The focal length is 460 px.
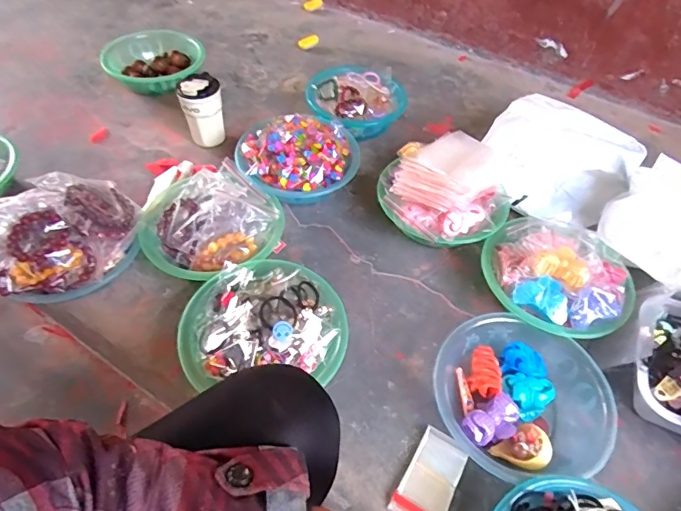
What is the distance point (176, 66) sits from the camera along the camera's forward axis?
1147mm

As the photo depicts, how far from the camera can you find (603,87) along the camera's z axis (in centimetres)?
119.4

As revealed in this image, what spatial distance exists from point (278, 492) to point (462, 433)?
36.3cm

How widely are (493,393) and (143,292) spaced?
58.5 centimetres

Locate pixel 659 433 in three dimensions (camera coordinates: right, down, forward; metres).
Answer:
(0.469, 0.262, 0.676)

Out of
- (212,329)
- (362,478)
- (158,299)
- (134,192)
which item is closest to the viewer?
(362,478)

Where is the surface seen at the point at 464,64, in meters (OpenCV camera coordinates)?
(0.346, -0.533, 1.280)

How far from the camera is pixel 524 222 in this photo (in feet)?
2.65

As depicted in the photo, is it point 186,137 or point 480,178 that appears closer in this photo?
point 480,178

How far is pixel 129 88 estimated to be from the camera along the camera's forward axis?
110.6cm

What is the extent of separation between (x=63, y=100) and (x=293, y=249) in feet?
2.46

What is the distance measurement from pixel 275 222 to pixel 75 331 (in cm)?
38.6

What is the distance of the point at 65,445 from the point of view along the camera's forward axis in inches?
12.04

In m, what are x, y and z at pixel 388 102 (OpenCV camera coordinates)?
(0.107, -0.340, 1.024)

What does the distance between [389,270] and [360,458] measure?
31.9cm

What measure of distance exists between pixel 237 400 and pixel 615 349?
0.59 metres

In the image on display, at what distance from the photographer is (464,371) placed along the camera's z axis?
0.70m

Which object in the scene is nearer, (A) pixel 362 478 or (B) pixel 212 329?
(A) pixel 362 478

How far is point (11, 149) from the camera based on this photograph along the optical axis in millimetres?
895

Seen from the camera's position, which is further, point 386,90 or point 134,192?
point 386,90

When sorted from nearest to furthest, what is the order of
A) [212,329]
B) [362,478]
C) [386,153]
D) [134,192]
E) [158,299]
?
[362,478]
[212,329]
[158,299]
[134,192]
[386,153]

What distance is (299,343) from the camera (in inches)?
25.51

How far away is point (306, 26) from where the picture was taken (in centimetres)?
138.2
